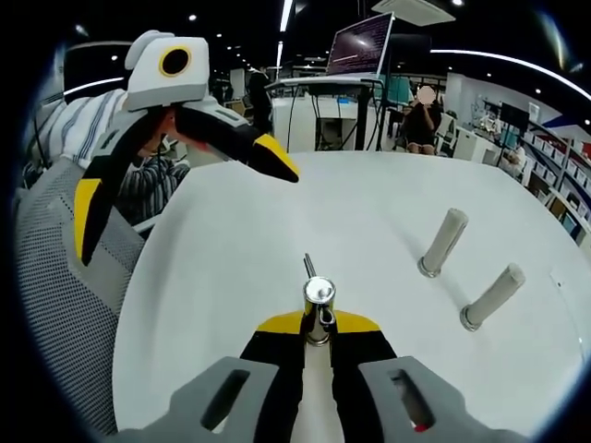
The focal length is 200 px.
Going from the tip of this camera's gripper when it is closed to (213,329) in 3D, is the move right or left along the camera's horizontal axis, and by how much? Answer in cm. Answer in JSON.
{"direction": "left", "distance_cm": 7.1}

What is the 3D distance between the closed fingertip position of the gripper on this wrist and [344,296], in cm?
2.9

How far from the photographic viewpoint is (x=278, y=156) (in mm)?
142

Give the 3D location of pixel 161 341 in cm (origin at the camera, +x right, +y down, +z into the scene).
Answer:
(-11.1, 8.7, 9.6)

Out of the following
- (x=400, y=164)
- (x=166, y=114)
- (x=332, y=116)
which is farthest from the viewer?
(x=332, y=116)

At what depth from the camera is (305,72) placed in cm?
396.5

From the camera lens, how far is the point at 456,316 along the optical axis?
0.115 m

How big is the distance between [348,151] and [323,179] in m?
0.162

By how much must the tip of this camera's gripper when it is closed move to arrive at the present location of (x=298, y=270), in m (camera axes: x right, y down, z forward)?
(-0.012, -0.024, 0.034)

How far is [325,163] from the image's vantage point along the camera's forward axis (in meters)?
0.343

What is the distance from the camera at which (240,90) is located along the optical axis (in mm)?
4085

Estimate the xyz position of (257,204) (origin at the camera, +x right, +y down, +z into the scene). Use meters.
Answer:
(-0.063, -0.026, 0.236)

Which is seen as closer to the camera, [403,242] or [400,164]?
[403,242]

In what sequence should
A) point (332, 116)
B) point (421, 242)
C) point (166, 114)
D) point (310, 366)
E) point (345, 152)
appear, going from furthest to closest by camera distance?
point (332, 116) → point (345, 152) → point (421, 242) → point (166, 114) → point (310, 366)

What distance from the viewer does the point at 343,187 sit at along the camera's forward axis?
0.890ft

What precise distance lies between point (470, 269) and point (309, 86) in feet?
1.553

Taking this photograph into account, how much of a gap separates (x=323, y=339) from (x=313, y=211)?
0.144 meters

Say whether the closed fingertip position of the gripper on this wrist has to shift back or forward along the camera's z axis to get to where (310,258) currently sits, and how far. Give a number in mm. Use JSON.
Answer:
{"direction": "forward", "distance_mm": 44}

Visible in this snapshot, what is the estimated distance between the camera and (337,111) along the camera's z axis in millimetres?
1582

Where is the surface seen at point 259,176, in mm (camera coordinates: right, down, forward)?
(-77, -78, 299)

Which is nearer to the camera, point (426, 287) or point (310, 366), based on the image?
point (310, 366)

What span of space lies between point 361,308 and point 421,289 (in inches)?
2.29

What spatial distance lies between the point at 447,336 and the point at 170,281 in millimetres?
236

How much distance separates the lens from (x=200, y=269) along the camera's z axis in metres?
0.155

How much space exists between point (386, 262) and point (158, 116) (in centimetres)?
25.4

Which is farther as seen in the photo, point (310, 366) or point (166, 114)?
point (166, 114)

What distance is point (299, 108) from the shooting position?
1.546m
